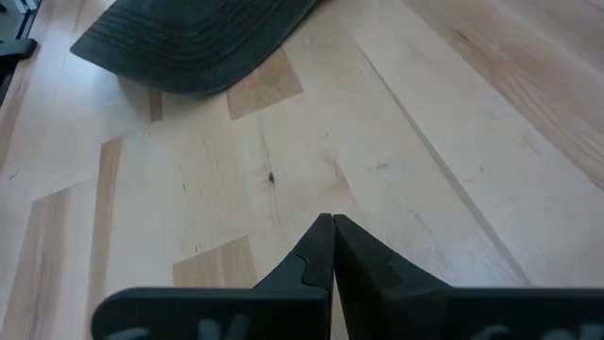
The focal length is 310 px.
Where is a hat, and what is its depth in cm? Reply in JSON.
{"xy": [183, 45], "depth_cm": 18.9}
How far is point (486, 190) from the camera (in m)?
0.129
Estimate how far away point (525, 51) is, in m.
0.163
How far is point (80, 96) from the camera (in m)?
0.237
